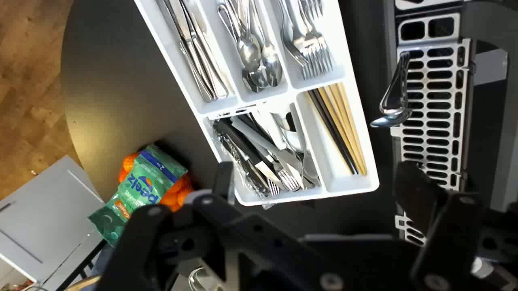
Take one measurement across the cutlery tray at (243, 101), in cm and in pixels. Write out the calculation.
Actual size: about 28.6 cm
Edge pixels: (191, 109), (353, 72)
Apparent size = sqrt((353 - 191)^2 + (109 - 72)^2) = 166 px
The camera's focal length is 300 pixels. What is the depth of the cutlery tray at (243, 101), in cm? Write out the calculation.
Distance from the camera = focal length * actual size / apparent size = 300 * 28.6 / 166 = 51.7 cm
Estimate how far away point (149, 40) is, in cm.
53.8
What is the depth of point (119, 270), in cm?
8.1
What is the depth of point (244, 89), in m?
0.518
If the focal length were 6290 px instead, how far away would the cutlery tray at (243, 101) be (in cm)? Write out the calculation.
Distance from the camera = focal length * actual size / apparent size = 6290 * 28.6 / 166 = 1083.7 cm
